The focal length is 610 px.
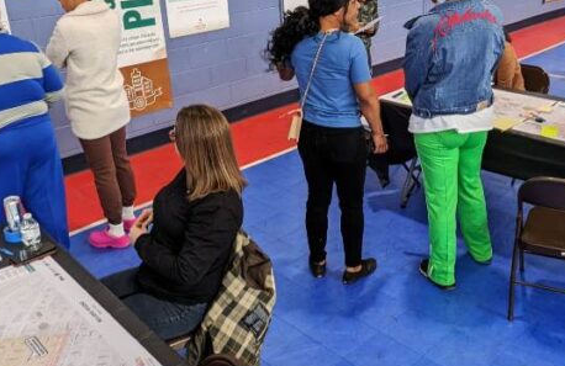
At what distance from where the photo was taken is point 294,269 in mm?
3590

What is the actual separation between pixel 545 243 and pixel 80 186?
3403 mm

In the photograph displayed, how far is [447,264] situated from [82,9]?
2.46 metres

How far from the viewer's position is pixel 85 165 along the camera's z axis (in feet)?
16.6

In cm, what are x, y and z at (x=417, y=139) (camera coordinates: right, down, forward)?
(73, -23, 319)

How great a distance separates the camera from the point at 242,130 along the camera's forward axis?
5789 millimetres

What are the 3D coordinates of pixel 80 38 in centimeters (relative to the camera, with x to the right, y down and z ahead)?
(-109, -79, 344)

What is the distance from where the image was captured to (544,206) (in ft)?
9.24

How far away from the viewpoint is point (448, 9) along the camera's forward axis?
282 centimetres

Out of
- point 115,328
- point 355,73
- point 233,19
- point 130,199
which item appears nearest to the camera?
point 115,328

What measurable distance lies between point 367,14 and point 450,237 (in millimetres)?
1847

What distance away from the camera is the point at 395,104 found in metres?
4.03

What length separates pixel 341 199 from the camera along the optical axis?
3.17 m

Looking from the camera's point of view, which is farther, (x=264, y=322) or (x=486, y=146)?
(x=486, y=146)

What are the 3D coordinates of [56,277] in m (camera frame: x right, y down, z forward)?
(-0.76, 0.32, 2.10)

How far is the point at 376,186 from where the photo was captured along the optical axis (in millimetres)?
4634

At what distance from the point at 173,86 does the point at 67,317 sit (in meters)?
3.70

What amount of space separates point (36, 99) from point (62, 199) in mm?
582

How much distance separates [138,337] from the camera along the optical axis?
176cm

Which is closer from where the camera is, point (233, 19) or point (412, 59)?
point (412, 59)

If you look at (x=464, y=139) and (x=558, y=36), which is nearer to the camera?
(x=464, y=139)

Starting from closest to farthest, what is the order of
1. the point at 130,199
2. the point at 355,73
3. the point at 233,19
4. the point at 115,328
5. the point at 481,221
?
the point at 115,328
the point at 355,73
the point at 481,221
the point at 130,199
the point at 233,19

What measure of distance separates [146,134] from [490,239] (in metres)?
3.06
